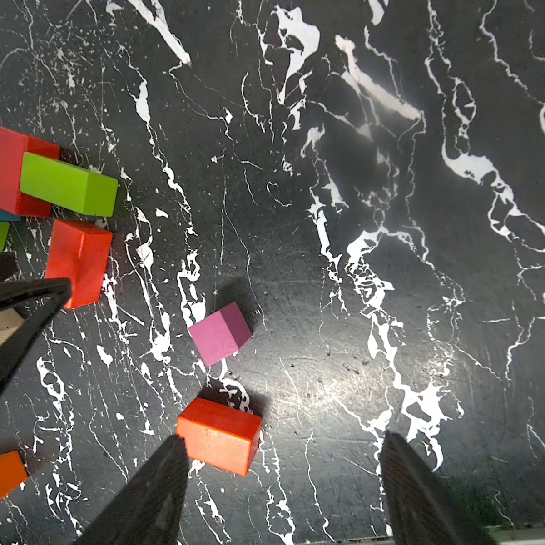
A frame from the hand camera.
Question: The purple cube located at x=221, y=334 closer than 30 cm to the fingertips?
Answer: yes

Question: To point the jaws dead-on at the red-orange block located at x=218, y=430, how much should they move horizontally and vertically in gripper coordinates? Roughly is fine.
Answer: left by 6 cm, down by 11 cm

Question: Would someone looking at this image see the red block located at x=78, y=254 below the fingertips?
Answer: no

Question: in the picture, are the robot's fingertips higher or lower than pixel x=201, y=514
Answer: higher

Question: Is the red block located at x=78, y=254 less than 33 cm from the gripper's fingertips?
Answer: yes

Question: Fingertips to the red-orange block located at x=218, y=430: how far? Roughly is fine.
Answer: ~15 cm

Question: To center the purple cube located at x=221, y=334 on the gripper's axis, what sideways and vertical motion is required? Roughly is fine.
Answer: left by 5 cm, down by 4 cm

